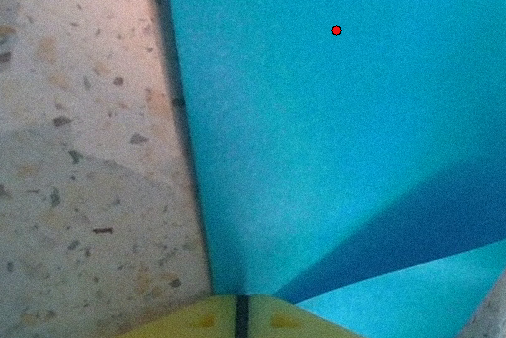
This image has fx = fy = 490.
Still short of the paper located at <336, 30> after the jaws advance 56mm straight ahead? no
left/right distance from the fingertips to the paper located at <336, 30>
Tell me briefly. Probably 17mm right.
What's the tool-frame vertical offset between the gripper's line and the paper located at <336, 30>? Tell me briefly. 50mm up in the tool frame.
